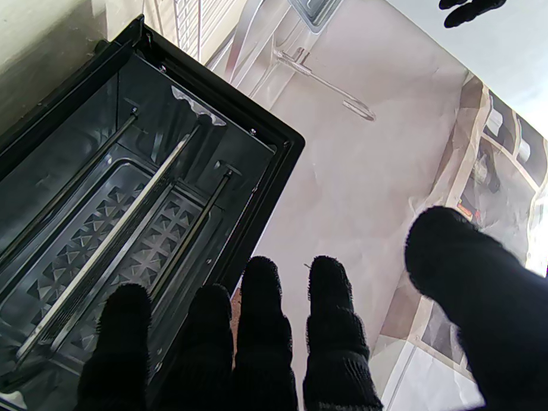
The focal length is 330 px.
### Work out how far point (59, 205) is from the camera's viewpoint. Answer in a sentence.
Point (59, 205) sits 13 inches from the camera.

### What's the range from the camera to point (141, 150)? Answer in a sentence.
From where the picture was taken, point (141, 150) is about 15 inches away.

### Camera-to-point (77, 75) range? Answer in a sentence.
The distance between the camera and point (77, 75) comes out to 9 inches.

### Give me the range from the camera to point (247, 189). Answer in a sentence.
The camera depth at point (247, 189) is 14 inches.

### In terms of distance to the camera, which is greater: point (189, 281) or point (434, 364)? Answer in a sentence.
In terms of distance to the camera, between point (189, 281) and point (434, 364) the larger belongs to point (434, 364).

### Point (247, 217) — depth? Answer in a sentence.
As far as I can tell, point (247, 217) is 10 inches from the camera.

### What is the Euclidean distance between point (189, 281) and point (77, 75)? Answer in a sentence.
From point (189, 281) to point (77, 75) it is 9 inches.

